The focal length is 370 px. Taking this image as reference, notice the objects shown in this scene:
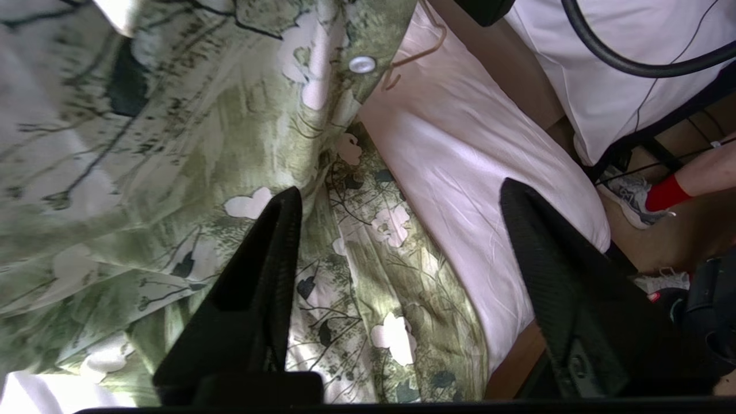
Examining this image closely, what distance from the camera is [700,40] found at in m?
0.799

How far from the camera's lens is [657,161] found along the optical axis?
135.5cm

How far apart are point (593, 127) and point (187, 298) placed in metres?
1.112

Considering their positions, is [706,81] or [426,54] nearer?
[426,54]

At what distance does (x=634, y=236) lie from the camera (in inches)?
49.69

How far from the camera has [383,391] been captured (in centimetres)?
33.6

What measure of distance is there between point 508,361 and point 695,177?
1.121 m

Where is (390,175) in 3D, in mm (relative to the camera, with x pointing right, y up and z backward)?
(30, 42, -426)

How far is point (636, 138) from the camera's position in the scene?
1.043 m

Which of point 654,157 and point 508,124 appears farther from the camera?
point 654,157

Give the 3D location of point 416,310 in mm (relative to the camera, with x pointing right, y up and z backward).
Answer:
(52, -98, -371)

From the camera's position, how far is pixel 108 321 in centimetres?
29.1

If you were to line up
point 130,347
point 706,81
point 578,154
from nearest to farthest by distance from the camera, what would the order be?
point 130,347, point 706,81, point 578,154

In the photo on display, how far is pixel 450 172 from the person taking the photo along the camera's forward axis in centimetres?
46.1

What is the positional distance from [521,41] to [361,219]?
3.457 ft

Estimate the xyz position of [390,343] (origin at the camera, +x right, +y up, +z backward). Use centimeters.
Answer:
(2.5, -12.5, -35.4)

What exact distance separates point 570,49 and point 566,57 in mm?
28

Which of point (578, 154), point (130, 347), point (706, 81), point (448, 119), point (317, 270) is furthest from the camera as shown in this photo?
point (578, 154)

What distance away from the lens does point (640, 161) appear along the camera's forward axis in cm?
134.7

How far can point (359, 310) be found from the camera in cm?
35.6

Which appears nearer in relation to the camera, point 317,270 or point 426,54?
point 317,270

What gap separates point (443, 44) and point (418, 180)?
0.233 metres

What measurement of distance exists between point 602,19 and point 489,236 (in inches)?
30.53
